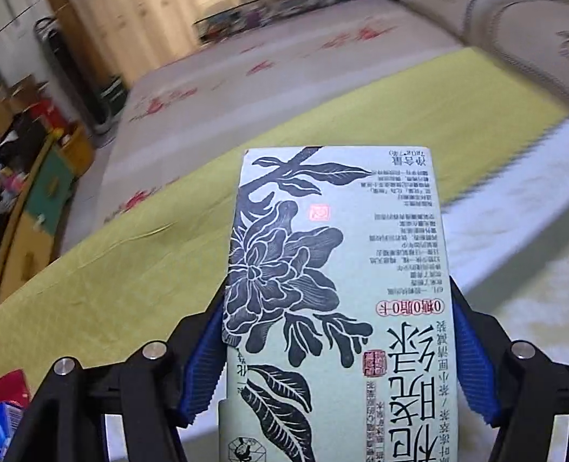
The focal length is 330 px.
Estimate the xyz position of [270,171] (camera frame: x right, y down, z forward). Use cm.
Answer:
(-0.5, -2.1, 11.5)

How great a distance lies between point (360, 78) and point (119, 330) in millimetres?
1269

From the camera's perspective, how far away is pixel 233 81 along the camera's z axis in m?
1.49

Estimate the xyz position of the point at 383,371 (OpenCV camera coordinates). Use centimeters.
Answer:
(2.6, 4.0, 8.4)

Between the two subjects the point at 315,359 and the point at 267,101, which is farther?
the point at 267,101

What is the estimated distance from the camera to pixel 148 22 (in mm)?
1971

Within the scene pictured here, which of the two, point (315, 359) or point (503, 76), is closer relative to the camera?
point (315, 359)

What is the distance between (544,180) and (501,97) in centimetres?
8.2

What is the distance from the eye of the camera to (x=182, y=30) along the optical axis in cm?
211.0

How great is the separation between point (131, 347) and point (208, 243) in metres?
0.09

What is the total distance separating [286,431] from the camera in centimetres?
8.3

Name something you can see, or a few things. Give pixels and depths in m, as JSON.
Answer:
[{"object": "pale green tea box", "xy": [337, 310], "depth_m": 0.093}]

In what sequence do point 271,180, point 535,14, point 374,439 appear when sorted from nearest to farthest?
point 374,439 < point 271,180 < point 535,14

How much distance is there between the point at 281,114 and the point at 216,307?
1.18 metres

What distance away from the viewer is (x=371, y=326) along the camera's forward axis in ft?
0.29

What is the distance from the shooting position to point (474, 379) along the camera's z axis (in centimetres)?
7.0

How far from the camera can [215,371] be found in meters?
0.09

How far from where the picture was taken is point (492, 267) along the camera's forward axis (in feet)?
0.51
